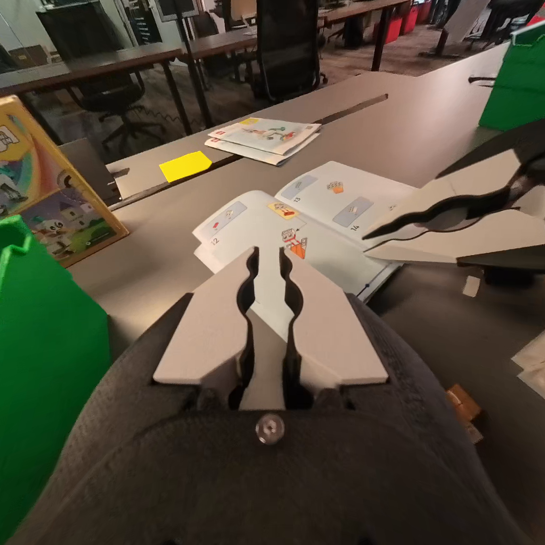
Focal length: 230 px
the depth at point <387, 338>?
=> It's 0.076 metres away.
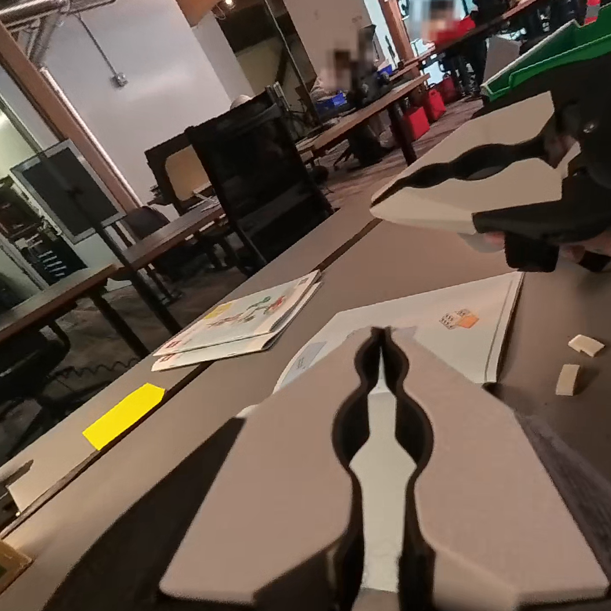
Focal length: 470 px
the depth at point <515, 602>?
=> It's 0.054 metres away.
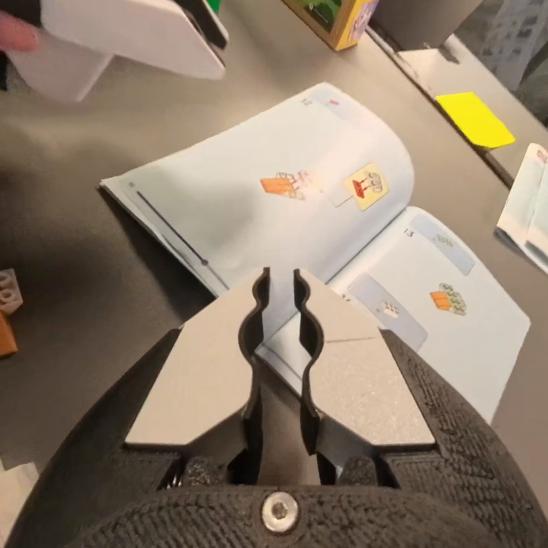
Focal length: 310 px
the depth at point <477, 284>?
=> It's 0.216 metres away.
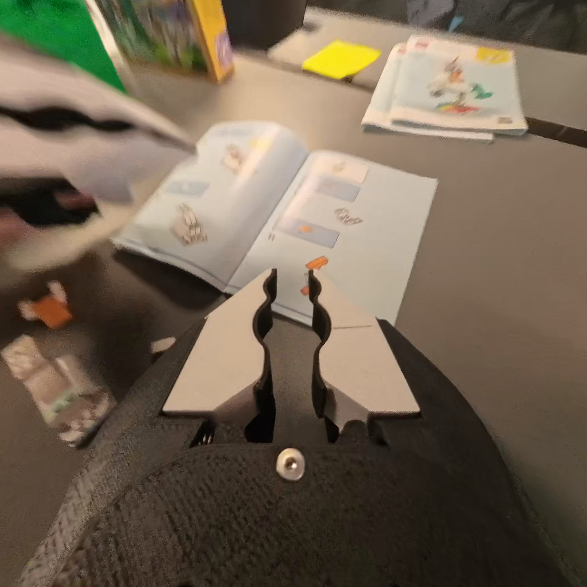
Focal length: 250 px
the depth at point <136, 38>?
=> It's 0.354 metres away.
